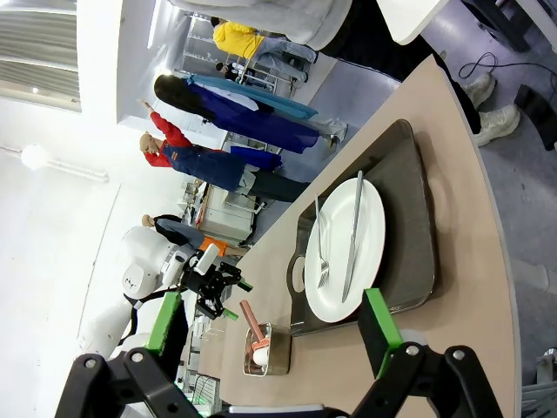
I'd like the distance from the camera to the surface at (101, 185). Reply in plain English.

From the lens, the surface at (101, 185) is about 5418 mm away.

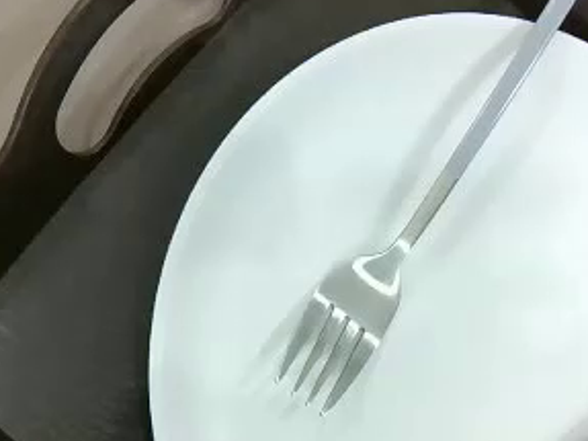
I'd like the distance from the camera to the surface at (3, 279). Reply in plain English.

From the lens, the surface at (3, 279) is about 228 mm away.

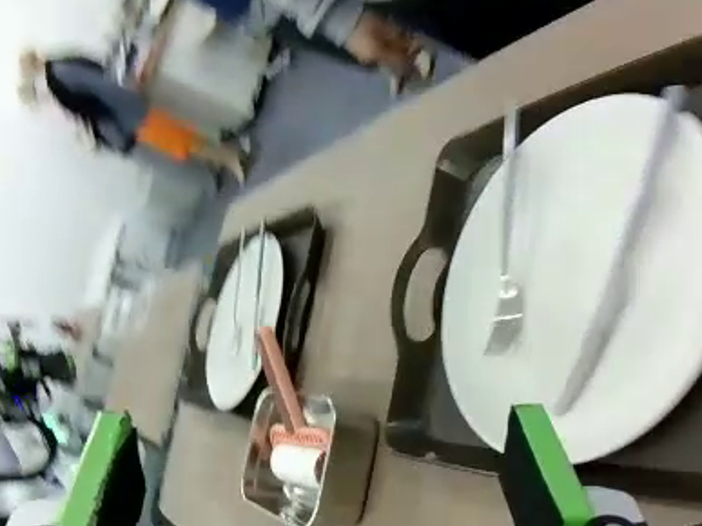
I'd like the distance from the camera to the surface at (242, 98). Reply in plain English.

From the lens, the surface at (242, 98) is about 4468 mm away.

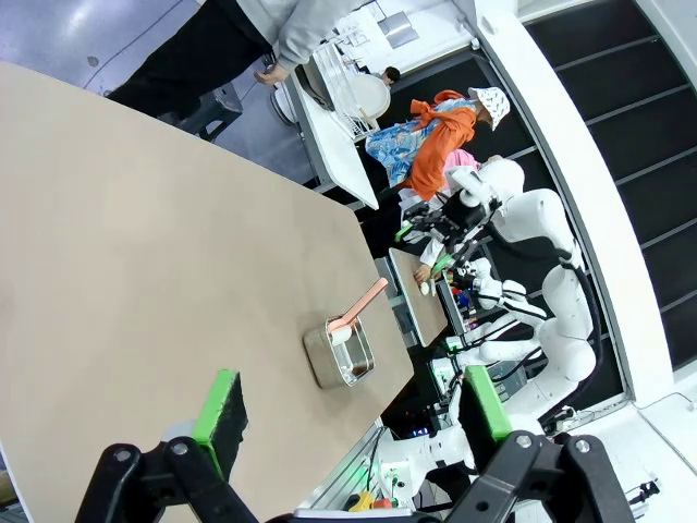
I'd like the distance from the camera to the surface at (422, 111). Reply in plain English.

From the lens, the surface at (422, 111) is about 2080 mm away.

